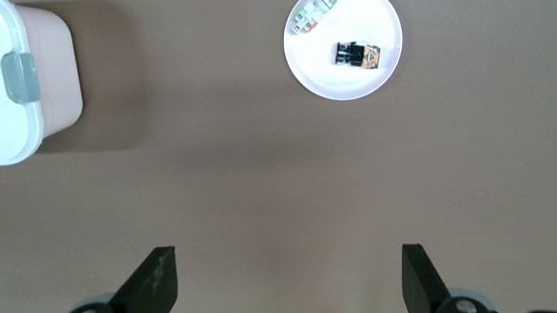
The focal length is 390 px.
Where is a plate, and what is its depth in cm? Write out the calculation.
Location: (363, 17)
Endpoints: (284, 40), (401, 40)
Size in pixels = 401 − 284 = 117 px
Real size ≈ 18.2 cm
Depth = focal length × real size ÷ size in pixels = 390 × 18.2 ÷ 117 = 60.7 cm
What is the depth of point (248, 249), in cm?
69.9
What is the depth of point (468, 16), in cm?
59.4
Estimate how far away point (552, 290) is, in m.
0.679
